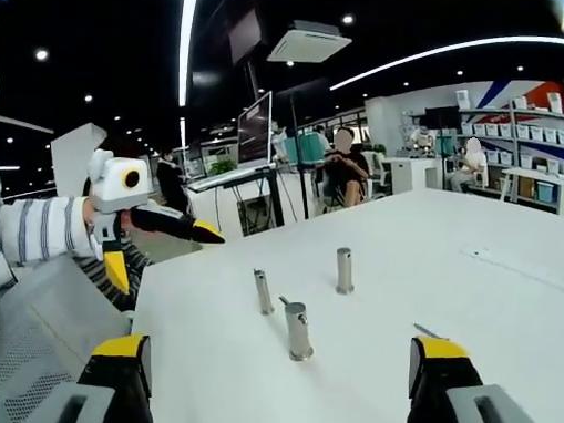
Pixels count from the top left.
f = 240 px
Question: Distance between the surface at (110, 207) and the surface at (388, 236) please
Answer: Looks like 52.7 centimetres.

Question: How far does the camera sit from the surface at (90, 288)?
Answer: 25.5 centimetres, roughly.

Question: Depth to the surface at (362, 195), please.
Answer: It's roughly 227.0 centimetres from the lens.

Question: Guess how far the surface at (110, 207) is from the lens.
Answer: It's about 22.9 centimetres away.

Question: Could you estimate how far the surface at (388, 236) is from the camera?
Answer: I'd say 49.8 centimetres.

